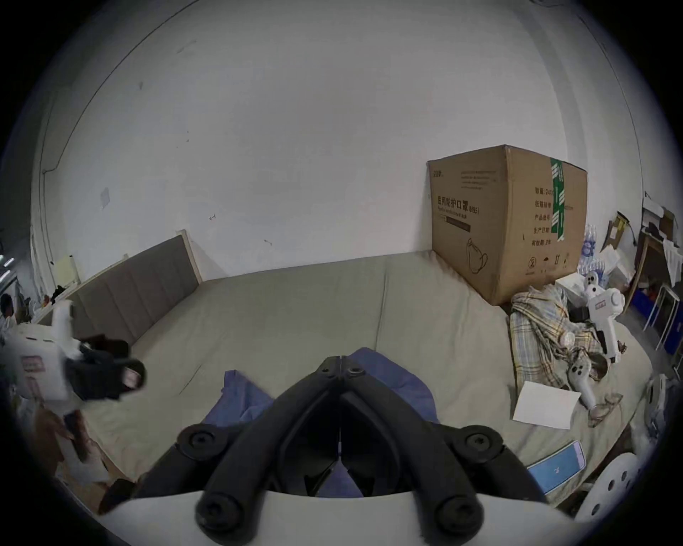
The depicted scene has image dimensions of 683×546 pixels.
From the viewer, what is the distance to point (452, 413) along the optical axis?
27.9 cm

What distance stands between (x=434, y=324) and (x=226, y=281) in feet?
3.663

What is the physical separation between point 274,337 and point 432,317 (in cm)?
47.6

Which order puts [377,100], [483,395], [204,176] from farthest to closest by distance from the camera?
[204,176] > [377,100] > [483,395]

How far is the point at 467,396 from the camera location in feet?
0.990

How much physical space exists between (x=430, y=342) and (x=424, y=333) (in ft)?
0.121

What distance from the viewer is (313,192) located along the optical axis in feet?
3.200

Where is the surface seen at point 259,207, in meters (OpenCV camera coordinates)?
(-0.451, -0.361, 1.010)

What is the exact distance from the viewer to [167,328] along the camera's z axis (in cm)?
66.2

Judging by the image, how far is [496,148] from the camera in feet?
1.255

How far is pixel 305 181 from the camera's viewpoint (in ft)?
3.130

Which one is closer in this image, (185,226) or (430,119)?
(430,119)

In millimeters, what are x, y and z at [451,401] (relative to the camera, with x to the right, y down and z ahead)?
(214, 249, 304)

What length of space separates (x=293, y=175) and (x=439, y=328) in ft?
3.095

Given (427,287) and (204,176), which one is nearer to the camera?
(427,287)

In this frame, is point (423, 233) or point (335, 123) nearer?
point (335, 123)

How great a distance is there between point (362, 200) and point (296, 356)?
0.804m

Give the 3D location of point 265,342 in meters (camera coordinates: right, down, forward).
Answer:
(-0.228, 0.206, 0.554)

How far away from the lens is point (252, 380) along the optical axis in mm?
421

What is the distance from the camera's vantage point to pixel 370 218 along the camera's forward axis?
1.023 metres

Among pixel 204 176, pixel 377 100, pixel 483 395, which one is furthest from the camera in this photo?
pixel 204 176

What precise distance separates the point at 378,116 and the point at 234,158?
0.791m

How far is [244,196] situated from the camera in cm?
98.5
